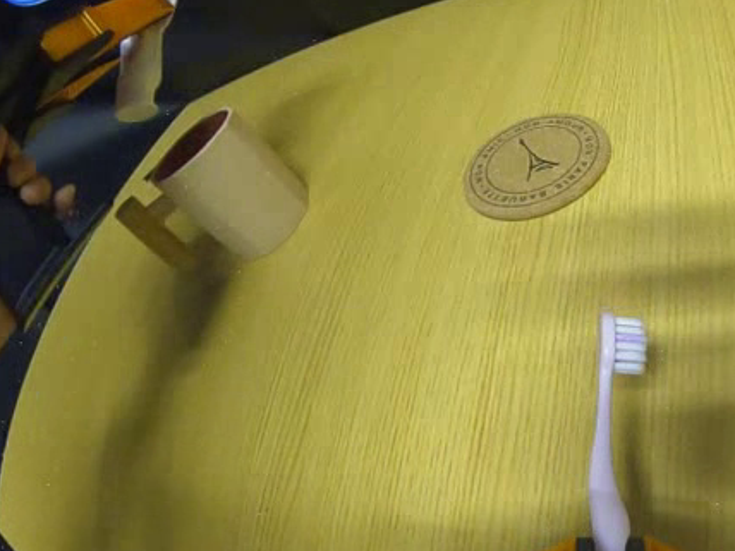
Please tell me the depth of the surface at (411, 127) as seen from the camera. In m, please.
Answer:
I'd say 0.418 m.
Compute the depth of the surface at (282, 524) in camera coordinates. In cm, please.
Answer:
Roughly 27.4 cm.
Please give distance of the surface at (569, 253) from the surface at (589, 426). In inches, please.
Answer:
4.1 in or so.
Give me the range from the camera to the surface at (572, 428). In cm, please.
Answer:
21.0 cm, roughly.
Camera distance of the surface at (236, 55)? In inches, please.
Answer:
Roughly 27.7 in from the viewpoint.
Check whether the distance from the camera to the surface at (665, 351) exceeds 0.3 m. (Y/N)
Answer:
N
